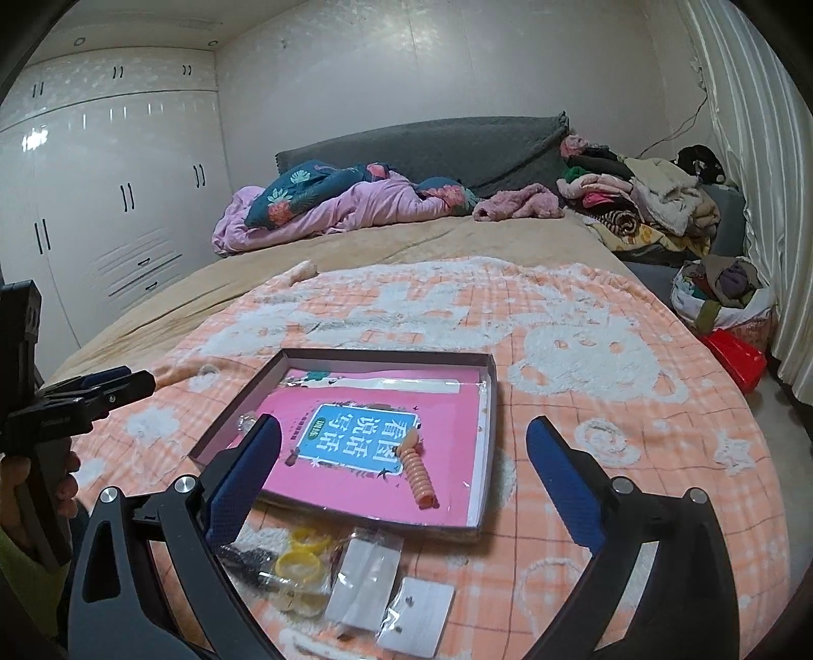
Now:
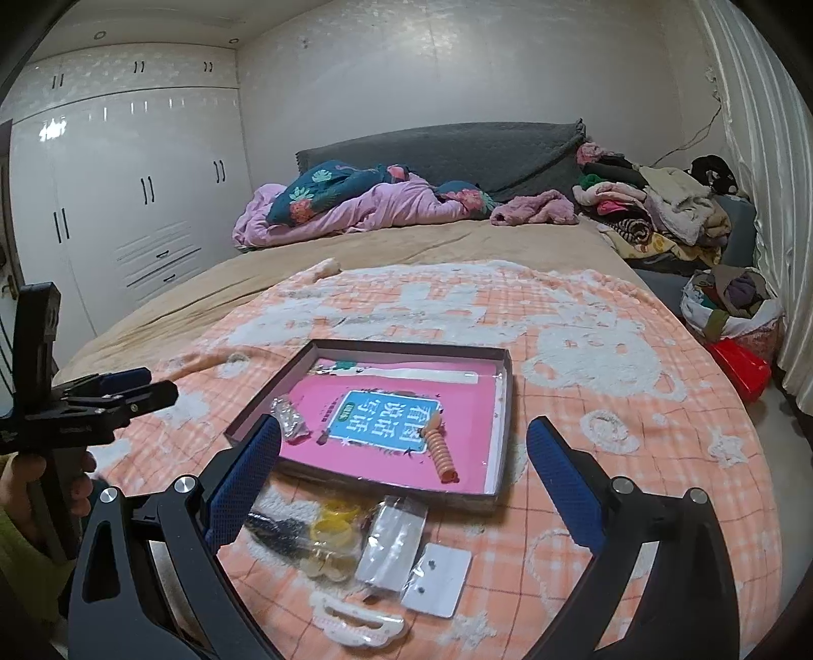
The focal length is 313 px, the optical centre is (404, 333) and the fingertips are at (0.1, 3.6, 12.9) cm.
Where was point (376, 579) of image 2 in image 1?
[349, 617]
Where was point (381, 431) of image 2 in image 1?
[353, 450]
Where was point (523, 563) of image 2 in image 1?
[512, 597]
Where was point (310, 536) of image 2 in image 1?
[275, 571]
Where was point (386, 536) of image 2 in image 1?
[357, 572]
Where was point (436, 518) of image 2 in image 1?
[413, 549]
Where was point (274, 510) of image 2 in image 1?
[242, 538]
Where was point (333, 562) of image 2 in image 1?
[302, 597]
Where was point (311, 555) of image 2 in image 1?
[279, 590]
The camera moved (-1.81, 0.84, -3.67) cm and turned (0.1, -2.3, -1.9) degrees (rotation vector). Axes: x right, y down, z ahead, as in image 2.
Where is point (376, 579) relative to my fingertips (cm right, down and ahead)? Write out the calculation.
Same point in image 1: (349, 617)
Lens distortion: too large to triangulate
Estimated depth ≈ 18.1 cm
Right of the camera ≈ -2.1 cm
Down from the camera ≈ 18.6 cm
From the fingertips = (right, down, depth) − fingertips = (-2.1, 18.6, 18.1) − (0.1, 3.6, 12.9) = (-2.2, 15.0, 5.2) cm
Is that point where the fingertips would close? no
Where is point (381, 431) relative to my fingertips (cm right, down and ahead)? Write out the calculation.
Same point in image 1: (353, 450)
Lens distortion: too large to triangulate
Estimated depth ≈ 34.2 cm
Right of the camera ≈ -2.6 cm
Down from the camera ≈ 11.1 cm
From the fingertips = (right, down, depth) − fingertips = (-2.6, 11.1, 34.2) − (0.1, 3.6, 12.9) = (-2.7, 7.5, 21.3) cm
Is that point where the fingertips would close? no
